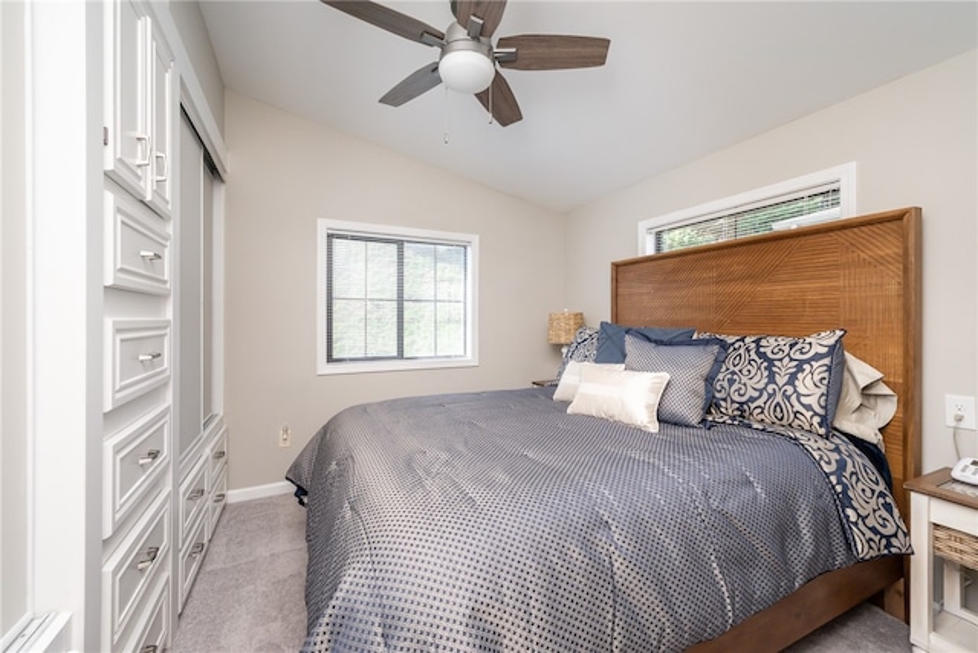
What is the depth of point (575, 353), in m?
2.80
